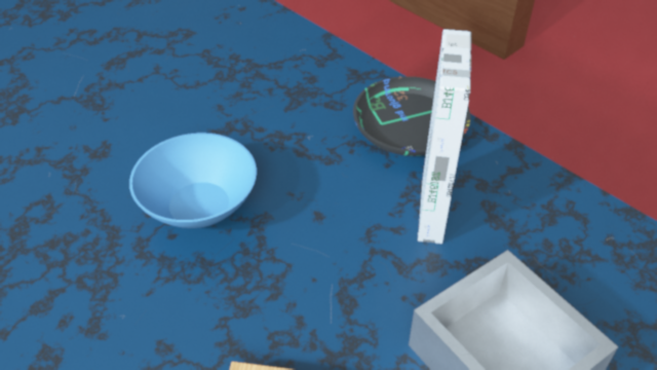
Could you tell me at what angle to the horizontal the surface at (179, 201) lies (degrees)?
0 deg
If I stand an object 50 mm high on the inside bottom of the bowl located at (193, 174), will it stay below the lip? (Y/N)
N
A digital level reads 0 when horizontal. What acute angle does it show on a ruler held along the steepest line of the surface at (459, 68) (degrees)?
0 deg
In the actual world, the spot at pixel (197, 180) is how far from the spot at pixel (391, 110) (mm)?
175 mm
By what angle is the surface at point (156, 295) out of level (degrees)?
0 deg
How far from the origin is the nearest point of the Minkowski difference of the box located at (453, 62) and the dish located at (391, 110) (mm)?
18 mm
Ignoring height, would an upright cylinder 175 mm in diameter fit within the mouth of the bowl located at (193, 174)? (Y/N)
N
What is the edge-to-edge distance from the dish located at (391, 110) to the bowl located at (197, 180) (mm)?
98 mm
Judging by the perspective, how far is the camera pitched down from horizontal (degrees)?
46 deg
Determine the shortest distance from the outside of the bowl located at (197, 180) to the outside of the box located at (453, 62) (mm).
118 mm
